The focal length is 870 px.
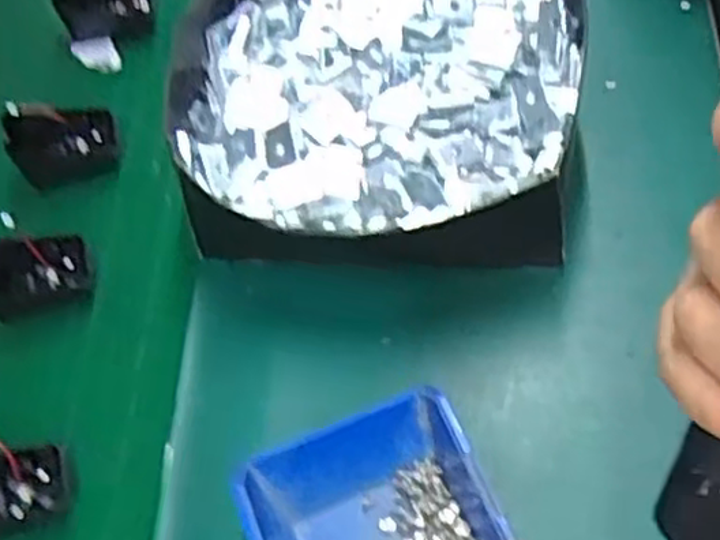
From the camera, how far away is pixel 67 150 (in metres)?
0.624

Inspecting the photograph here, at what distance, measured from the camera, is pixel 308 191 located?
20.33 inches

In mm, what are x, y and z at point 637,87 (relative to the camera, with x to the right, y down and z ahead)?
(193, -124, 600)

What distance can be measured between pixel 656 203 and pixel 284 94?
24.2 centimetres

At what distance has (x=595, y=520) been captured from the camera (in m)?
0.432

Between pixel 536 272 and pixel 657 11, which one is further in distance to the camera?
pixel 657 11

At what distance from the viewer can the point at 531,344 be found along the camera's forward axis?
50.1cm

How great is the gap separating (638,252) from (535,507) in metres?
0.176

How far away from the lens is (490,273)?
529 mm

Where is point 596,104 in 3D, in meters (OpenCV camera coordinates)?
(0.164, -0.112, 0.596)

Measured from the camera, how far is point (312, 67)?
0.583 metres

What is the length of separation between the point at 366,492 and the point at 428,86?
248 millimetres

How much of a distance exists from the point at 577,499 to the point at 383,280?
7.07 inches

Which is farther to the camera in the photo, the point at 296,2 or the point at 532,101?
the point at 296,2

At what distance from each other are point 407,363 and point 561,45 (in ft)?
0.701

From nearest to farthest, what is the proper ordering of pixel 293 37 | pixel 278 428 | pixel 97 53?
1. pixel 278 428
2. pixel 293 37
3. pixel 97 53

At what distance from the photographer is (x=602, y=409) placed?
1.536ft

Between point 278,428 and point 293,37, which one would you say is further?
point 293,37

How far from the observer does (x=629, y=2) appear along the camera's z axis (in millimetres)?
635

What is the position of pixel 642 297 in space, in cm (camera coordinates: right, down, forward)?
(16.8, 1.6, 49.9)

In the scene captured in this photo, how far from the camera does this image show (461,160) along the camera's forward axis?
0.510m

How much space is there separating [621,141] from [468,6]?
131mm

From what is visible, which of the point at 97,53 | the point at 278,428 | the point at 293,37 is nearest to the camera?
the point at 278,428
